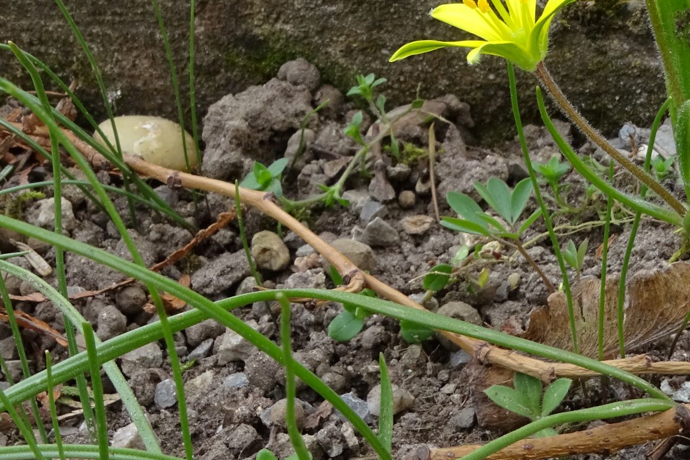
Find the depth of the green leaf @ [681, 26].
a. 75.0 cm b. 18.2 cm c. 36.9 cm
=> b
Which sits closer to the camera, the rounded stone @ [152, 140] or the dry stick @ [479, 344], in this frame?
a. the rounded stone b. the dry stick
=> b
Estimate depth: the brown dead leaf @ [638, 322].
a. 19.6 cm b. 71.4 cm c. 10.3 cm d. 37.4 cm
=> a
